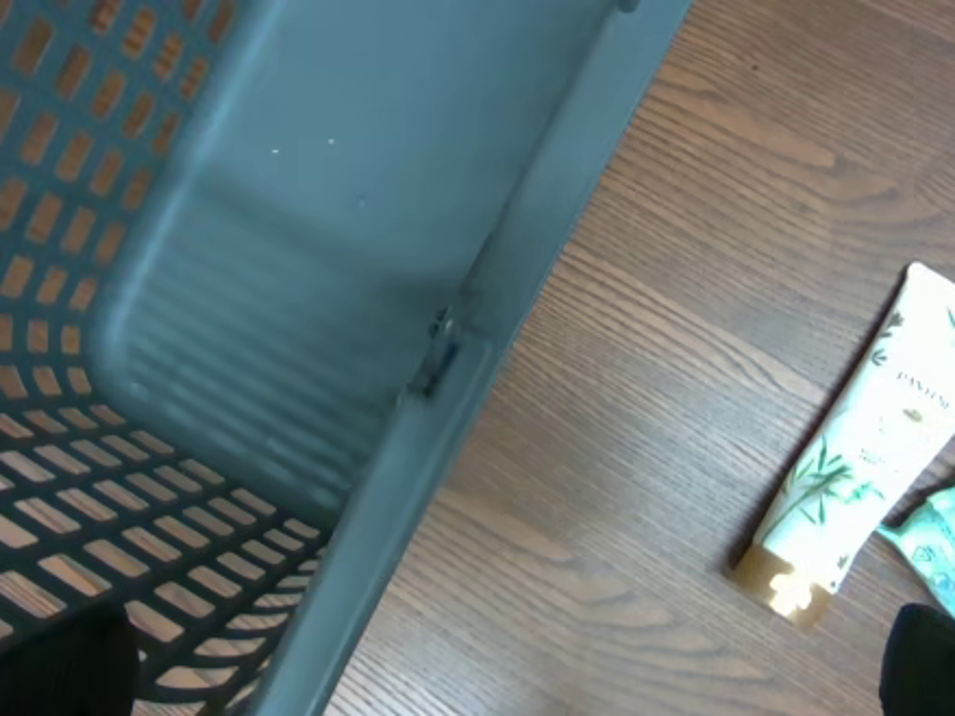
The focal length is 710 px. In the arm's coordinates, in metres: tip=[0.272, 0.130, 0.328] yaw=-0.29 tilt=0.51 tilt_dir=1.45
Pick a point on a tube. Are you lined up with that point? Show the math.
Tube: at (947, 347)
Spot straight below the gripper: (550, 477)
Gap right in the picture ≈ 0.220 m
Gap up in the picture ≈ 0.076 m
Picture right, in the arm's axes = (cos(yaw), sin(yaw)) = (cos(-0.29), sin(-0.29)) = (0.958, -0.286)
Picture up, in the arm's axes = (-sin(yaw), cos(yaw)) = (0.286, 0.958)
Move = gap right · picture right + gap up · picture up = 0.220 · (0.958, -0.286) + 0.076 · (0.286, 0.958) = (0.232, 0.010) m
Target = tip + move = (0.272, 0.130) + (0.232, 0.010) = (0.504, 0.140) m
Length of the move = √(0.232² + 0.010²) = 0.232 m
Lined up (within 0.02 m)? 0.232 ≥ 0.02, so no
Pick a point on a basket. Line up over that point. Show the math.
Basket: at (188, 218)
Spot straight below the gripper: (550, 477)
Gap right in the picture ≈ -0.239 m
Gap up in the picture ≈ 0.165 m
Picture right, in the arm's axes = (cos(yaw), sin(yaw)) = (cos(-0.29), sin(-0.29)) = (0.958, -0.286)
Picture up, in the arm's axes = (-sin(yaw), cos(yaw)) = (0.286, 0.958)
Move = gap right · picture right + gap up · picture up = -0.239 · (0.958, -0.286) + 0.165 · (0.286, 0.958) = (-0.182, 0.226) m
Target = tip + move = (0.272, 0.130) + (-0.182, 0.226) = (0.090, 0.356) m
Length of the move = √((-0.182)² + 0.226²) = 0.290 m
Lined up to begin with (within 0.02 m)? 0.290 ≥ 0.02, so no
